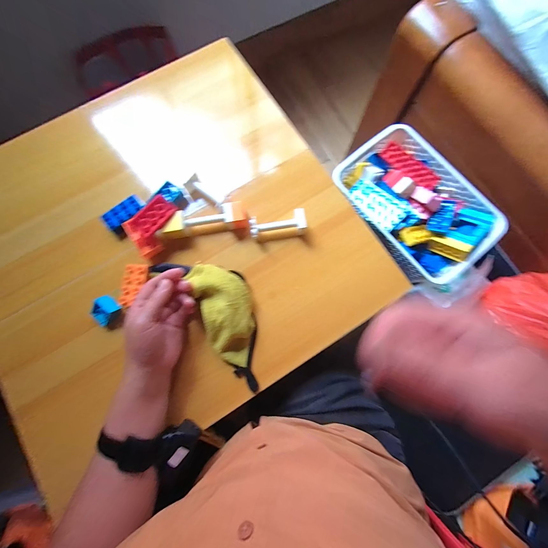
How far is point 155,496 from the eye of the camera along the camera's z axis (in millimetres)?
321

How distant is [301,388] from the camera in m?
0.396

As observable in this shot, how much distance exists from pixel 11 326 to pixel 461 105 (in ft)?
2.973

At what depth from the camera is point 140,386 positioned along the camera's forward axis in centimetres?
29.5

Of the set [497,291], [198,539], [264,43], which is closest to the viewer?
[198,539]

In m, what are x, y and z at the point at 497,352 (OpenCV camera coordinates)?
(0.116, 0.041, 0.130)

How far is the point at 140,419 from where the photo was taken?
30.1cm

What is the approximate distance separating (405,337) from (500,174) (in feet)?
1.999

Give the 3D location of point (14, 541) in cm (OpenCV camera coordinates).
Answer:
(-55.2, 57.0, 53.0)

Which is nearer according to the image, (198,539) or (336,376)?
(198,539)

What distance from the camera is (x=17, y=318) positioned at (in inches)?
14.85

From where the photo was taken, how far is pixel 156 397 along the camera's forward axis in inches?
12.36

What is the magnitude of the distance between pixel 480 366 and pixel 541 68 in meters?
0.627

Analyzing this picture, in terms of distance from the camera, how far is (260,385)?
36.1 cm

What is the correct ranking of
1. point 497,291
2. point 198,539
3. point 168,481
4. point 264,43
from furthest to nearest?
point 264,43 → point 497,291 → point 168,481 → point 198,539

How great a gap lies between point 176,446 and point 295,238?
33.1 cm

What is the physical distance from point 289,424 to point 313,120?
1.171 m

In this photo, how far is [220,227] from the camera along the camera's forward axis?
396 millimetres

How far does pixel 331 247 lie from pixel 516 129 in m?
0.431

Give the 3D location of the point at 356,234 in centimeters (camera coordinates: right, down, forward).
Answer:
(13.4, -6.4, 40.5)

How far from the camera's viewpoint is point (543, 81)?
43.8cm

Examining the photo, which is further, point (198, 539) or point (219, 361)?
point (219, 361)
